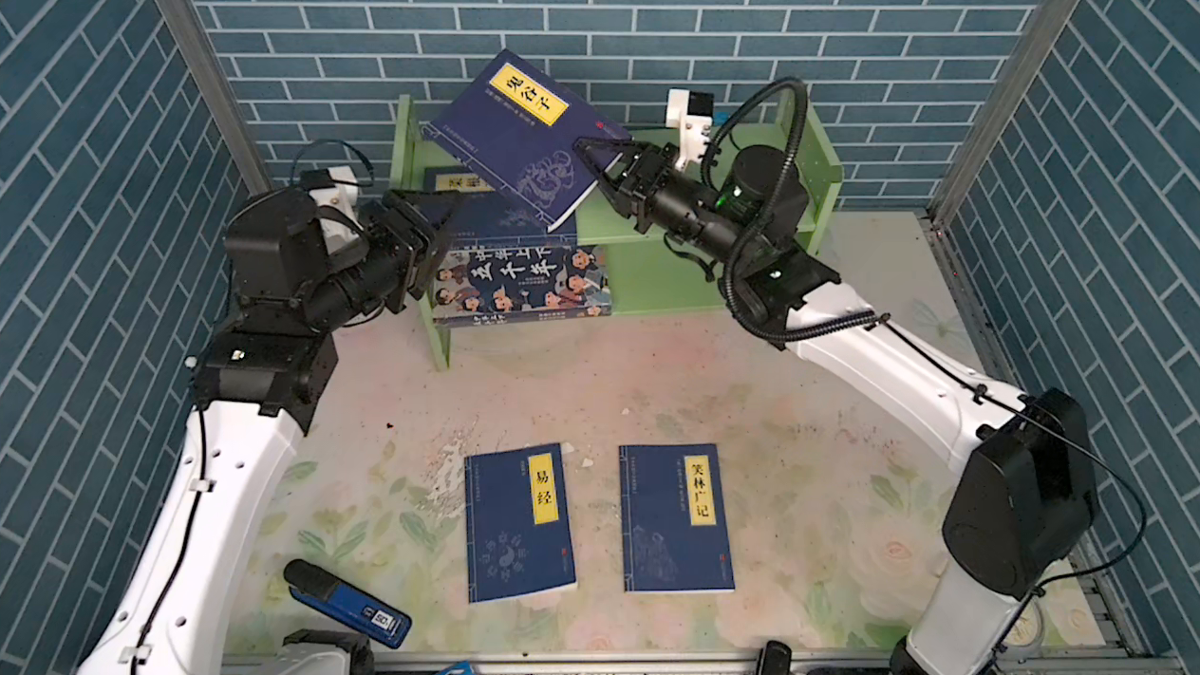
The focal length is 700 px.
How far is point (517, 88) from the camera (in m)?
0.75
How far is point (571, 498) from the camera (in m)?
0.90
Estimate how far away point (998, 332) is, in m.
1.13
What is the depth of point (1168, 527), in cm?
79.6
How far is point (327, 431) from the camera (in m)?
0.97
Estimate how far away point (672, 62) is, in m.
1.06
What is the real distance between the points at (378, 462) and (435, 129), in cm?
46.9
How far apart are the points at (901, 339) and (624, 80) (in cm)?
66.6
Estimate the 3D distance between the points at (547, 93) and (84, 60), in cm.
55.0
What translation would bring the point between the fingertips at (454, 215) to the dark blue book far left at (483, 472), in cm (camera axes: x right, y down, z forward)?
-0.3, 32.2, 22.8
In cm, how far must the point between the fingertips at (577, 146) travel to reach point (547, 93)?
7.4
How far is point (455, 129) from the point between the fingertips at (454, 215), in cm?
10.4
